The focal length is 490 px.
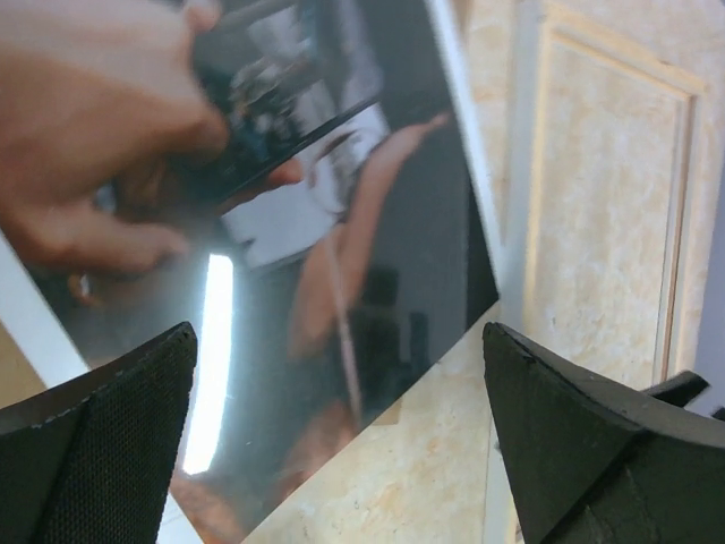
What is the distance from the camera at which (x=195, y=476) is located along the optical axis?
9.34 inches

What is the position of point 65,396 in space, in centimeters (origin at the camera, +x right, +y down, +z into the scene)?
(-5.5, 2.3, 8.7)

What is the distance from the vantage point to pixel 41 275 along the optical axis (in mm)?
186

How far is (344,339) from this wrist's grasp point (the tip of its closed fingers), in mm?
141

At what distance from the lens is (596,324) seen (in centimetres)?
49.5

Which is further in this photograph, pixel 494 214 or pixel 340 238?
pixel 494 214

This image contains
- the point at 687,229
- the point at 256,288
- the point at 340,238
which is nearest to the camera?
the point at 256,288

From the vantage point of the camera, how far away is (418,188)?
0.314 metres

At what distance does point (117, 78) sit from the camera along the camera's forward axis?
19.7 centimetres

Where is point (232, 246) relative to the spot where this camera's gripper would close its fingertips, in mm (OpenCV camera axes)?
(-57, -32, 89)

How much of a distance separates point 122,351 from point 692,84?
61.2cm

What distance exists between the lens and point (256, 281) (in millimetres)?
248

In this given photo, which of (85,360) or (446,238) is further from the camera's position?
(446,238)

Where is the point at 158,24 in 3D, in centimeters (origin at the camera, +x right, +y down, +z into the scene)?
(-8.8, -10.6, 20.5)

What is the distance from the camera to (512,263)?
0.379 meters

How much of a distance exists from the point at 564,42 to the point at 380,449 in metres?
0.352

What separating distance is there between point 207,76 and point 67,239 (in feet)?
0.313

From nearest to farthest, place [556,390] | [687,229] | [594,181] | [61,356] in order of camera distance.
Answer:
1. [556,390]
2. [61,356]
3. [594,181]
4. [687,229]

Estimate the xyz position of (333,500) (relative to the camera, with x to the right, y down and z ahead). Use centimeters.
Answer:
(-1.8, 14.1, 30.1)

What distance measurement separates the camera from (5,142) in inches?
6.85

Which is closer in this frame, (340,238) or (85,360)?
(85,360)

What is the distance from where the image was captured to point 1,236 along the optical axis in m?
0.176

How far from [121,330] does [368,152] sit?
16.4 centimetres

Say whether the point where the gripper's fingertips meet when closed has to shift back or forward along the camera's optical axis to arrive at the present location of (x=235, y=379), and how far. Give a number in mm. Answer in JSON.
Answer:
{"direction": "forward", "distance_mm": 97}

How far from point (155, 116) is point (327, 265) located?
117mm

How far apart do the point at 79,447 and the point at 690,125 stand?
0.673 meters

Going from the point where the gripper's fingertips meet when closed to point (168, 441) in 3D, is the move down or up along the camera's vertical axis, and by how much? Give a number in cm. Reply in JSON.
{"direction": "down", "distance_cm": 2.3}
